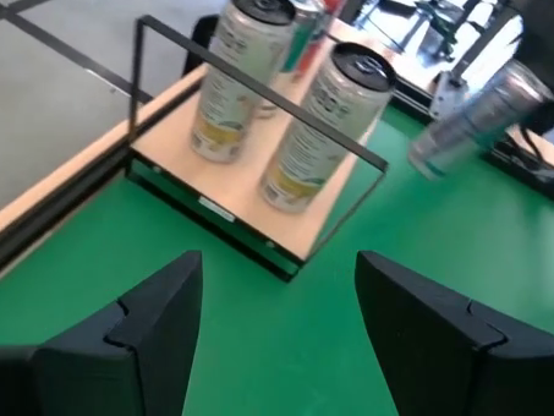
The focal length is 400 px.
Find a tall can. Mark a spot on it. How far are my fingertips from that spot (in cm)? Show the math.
Where the fingertips would meet: pixel (280, 269), depth ≈ 11.0 cm
Tall can: pixel (461, 135), depth ≈ 41.9 cm
Ahead = object depth - fingertip depth = 41.9 - 11.0 = 30.9 cm
Right of the fingertips ≈ 22.2 cm
Down from the fingertips ≈ -8.8 cm
Distance = sqrt(ahead^2 + right^2 + down^2) = sqrt(30.9^2 + 22.2^2 + (-8.8)^2) = 39.1 cm
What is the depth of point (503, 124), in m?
0.39
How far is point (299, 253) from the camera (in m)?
0.37
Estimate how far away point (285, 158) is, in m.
0.35
